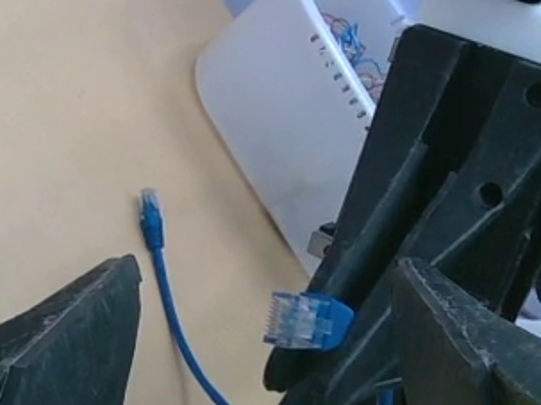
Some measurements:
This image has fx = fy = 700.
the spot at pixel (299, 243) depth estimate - 62 centimetres
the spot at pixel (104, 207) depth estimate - 47 centimetres
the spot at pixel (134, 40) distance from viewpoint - 60 centimetres
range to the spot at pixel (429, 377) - 11 centimetres
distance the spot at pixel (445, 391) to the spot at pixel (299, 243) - 52 centimetres
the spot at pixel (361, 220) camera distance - 21 centimetres
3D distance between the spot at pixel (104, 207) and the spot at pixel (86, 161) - 3 centimetres
